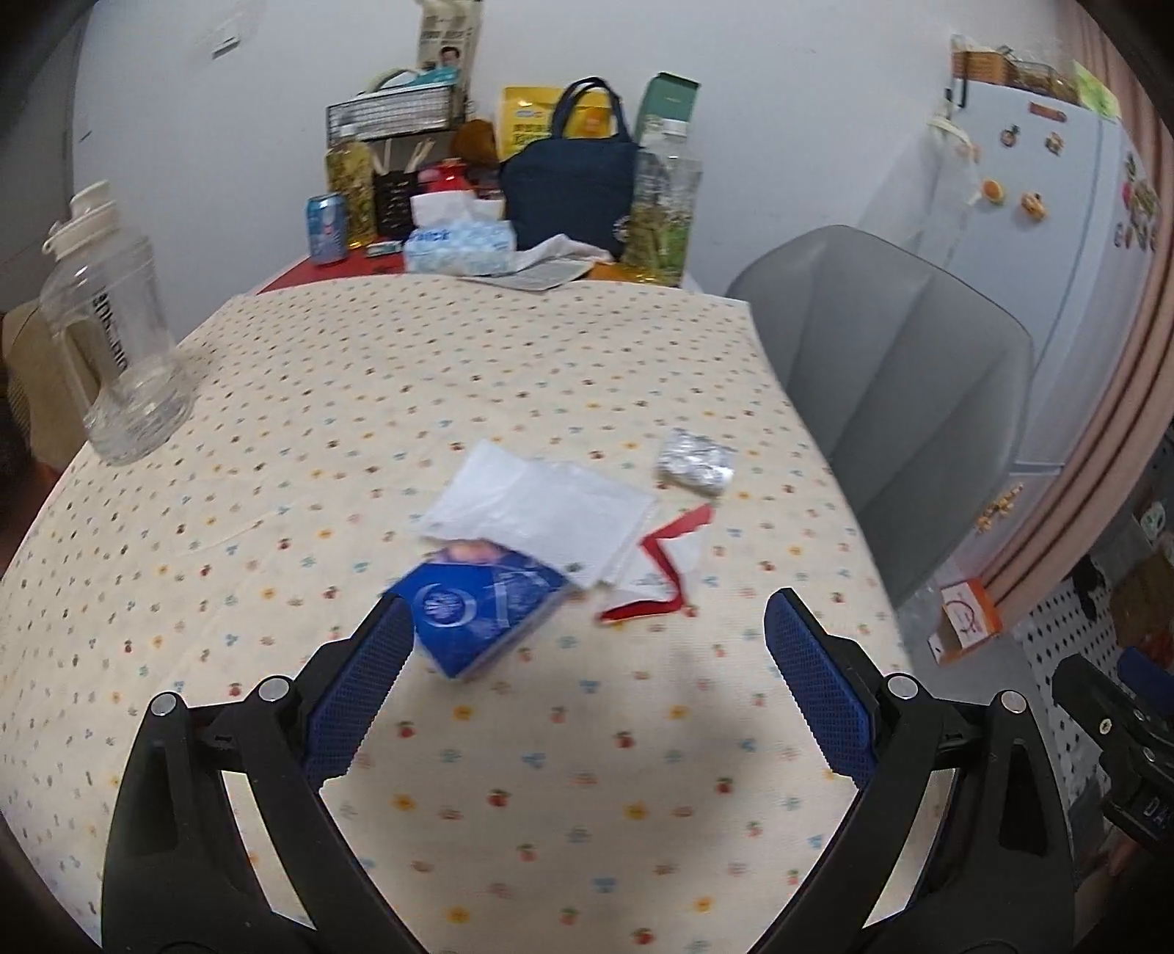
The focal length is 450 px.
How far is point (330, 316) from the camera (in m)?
0.418
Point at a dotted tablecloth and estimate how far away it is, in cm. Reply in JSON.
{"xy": [294, 456], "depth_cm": 25.9}
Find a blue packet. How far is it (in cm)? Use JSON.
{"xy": [481, 613], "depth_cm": 17.8}
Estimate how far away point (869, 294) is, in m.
0.517
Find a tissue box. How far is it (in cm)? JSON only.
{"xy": [459, 243], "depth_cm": 48.9}
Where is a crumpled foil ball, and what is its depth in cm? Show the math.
Position in the image: (695, 459)
Endpoints: (662, 450), (732, 477)
Apparent size = √((732 - 662)² + (477 - 450)²) = 75 px
True size ≈ 4.5 cm
Depth = focal length · true size / apparent size = 450 · 4.5 / 75 = 27.0 cm
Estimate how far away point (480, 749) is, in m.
0.151
